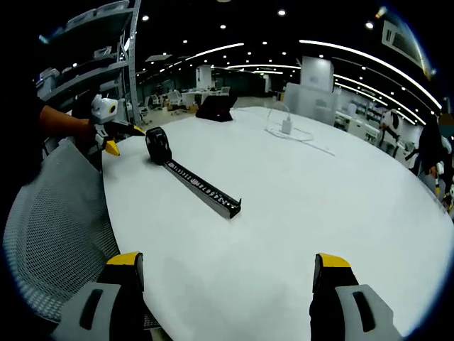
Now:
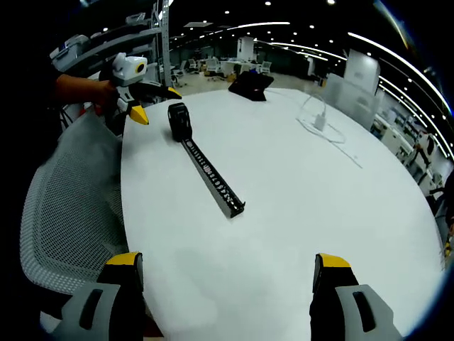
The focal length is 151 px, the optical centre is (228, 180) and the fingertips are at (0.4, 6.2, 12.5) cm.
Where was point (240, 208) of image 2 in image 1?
[237, 207]
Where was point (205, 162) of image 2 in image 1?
[191, 176]
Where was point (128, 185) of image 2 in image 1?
[114, 204]
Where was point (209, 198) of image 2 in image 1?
[202, 205]
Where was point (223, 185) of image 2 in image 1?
[214, 192]
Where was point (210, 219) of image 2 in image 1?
[206, 224]
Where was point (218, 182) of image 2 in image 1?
[209, 190]
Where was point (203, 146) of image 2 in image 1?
[186, 163]
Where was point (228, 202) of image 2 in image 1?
[223, 204]
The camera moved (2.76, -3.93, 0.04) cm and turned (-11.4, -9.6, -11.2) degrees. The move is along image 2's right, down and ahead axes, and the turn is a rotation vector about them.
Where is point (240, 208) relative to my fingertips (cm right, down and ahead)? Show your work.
Match in image 1: (237, 207)
Lens distortion: small
Without the rotation = (237, 207) rotated by (11.4, 9.6, 11.2) degrees = (260, 181)
Parallax in y = 181 - 208 = -27 px
Pixels from centre = 181 - 180 = 1 px
Depth = (focal length * move down - pixels from centre * move ahead) / parallax = (151 * (-3.93) - 1 * 0.04) / (-27) = (-593.43 - 0.04) / (-27) = -593.47 / (-27) = 22.0 cm
Right of the camera = (x - centre x) * depth / focal length = (240 - 228) * 22.0 / 151 = 1.7 cm
Down from the camera = (y - centre y) * depth / focal length = (208 - 180) * 22.0 / 151 = 4.1 cm
From the fingertips = (right, down, depth) - fingertips = (1.7, 4.1, 22.0) - (0.4, 6.2, 12.5) = (1.3, -2.1, 9.5) cm
Between the fingers? no
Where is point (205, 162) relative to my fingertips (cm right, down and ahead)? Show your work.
Match in image 1: (191, 176)
Lens distortion: small
Without the rotation = (191, 176) rotated by (11.4, 9.6, 11.2) degrees = (221, 141)
Parallax in y = 141 - 162 = -21 px
Pixels from centre = 141 - 180 = -39 px
Depth = (focal length * move down - pixels from centre * move ahead) / parallax = (151 * (-3.93) - (-39) * 0.04) / (-21) = (-593.43 - (-1.56)) / (-21) = -591.87 / (-21) = 28.2 cm
Right of the camera ~ -4.4 cm
Down from the camera ~ -3.5 cm
From the fingertips = (right, down, depth) - fingertips = (-4.4, -3.5, 28.2) - (0.4, 6.2, 12.5) = (-4.8, -9.7, 15.7) cm
Between the fingers? no
